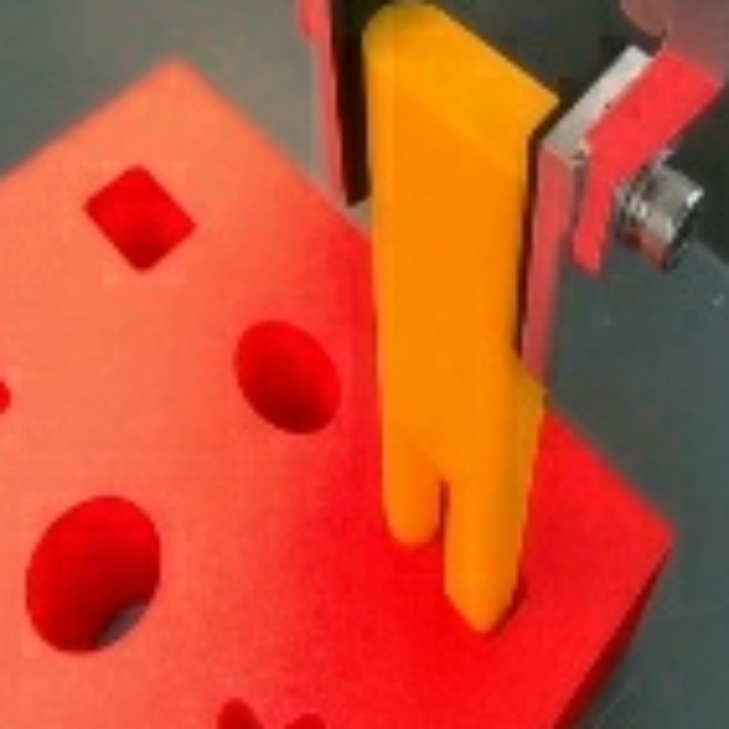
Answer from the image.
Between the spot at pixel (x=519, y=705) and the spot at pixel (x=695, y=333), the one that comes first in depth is the spot at pixel (x=519, y=705).
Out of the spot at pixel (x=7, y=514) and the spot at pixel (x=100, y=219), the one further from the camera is the spot at pixel (x=100, y=219).
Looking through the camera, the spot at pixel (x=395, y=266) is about 0.15 metres away.
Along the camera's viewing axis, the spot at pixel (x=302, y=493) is 0.22 metres out.
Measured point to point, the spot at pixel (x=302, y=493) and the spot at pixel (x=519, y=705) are 0.07 metres apart.
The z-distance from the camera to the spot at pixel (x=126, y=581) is 0.25 metres.
